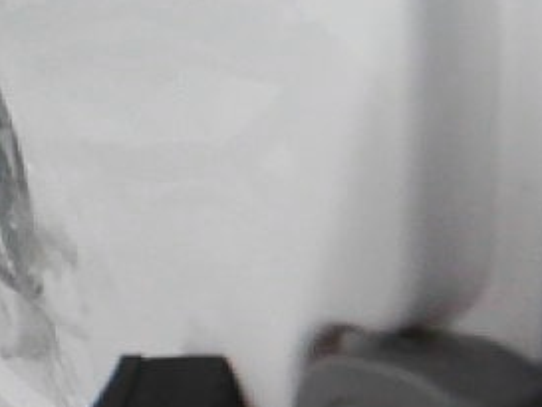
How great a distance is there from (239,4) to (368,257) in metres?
0.029

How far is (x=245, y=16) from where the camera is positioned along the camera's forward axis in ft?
0.334

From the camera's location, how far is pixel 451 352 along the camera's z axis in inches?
3.56

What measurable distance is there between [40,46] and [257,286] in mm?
46

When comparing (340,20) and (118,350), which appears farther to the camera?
(118,350)

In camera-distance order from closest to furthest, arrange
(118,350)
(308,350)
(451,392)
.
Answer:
(451,392), (308,350), (118,350)

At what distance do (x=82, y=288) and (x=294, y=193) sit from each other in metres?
0.061

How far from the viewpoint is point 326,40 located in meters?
0.092

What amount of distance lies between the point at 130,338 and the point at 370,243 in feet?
0.189

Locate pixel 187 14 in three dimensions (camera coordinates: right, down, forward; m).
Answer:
(-0.009, -0.021, 0.108)

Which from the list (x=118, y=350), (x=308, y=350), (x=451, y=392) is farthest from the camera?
(x=118, y=350)

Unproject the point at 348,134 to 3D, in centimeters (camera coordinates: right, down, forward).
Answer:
(0.7, -0.7, 9.4)

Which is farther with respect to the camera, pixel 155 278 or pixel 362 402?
pixel 155 278

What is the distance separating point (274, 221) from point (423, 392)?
0.095 ft

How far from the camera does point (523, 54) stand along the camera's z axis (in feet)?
0.274

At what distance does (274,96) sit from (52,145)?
52 millimetres

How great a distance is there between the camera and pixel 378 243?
0.308 feet

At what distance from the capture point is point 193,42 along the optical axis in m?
0.110

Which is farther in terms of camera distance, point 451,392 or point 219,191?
point 219,191

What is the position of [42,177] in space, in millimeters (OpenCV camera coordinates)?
(-33, -4, 151)

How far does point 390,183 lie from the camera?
3.57 inches

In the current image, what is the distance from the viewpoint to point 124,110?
0.119 m

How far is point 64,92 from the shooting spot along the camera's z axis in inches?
5.18
